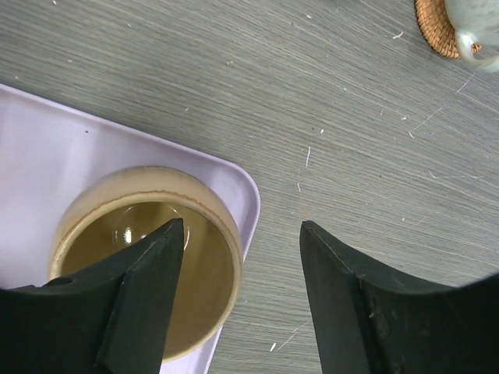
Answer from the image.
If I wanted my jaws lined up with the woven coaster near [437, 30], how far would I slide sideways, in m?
right 0.174
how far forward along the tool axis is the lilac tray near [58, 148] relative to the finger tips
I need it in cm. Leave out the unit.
6.7
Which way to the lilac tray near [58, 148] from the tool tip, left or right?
left
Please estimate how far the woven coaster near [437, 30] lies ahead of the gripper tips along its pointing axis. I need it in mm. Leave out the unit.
201
